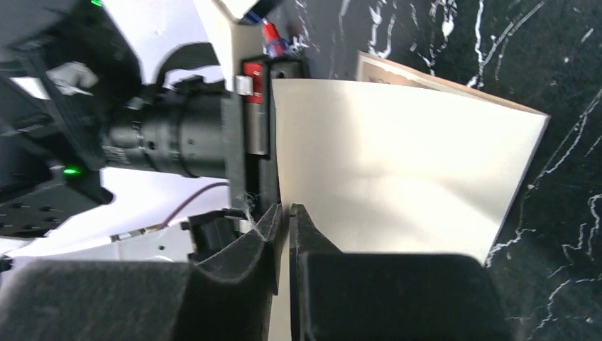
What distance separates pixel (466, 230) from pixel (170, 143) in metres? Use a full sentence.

Measured in 3D, the distance from pixel (466, 230) to pixel (170, 143) is 0.169 meters.

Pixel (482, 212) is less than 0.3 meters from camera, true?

Yep

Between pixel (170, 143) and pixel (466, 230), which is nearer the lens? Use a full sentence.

From the camera's viewpoint, the closer of pixel (466, 230) and pixel (170, 143) is pixel (466, 230).

